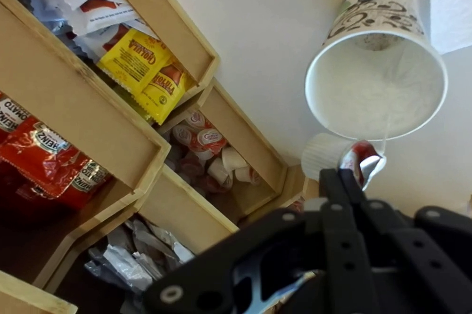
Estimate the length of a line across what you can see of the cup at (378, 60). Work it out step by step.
Actual size ≈ 8.2 cm
Edge pixels: (305, 96), (426, 37)
Apparent size = √((426 − 305)² + (96 − 37)²) = 135 px
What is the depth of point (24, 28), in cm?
21.8
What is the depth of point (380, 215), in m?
0.121
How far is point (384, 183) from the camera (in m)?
0.475
